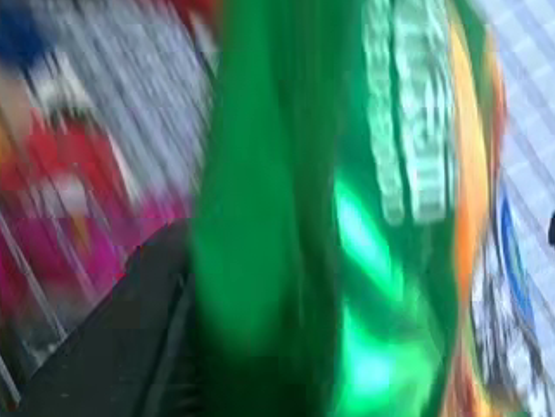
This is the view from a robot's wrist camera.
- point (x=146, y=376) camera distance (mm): 65
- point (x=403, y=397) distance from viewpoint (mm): 65
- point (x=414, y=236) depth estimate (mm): 67
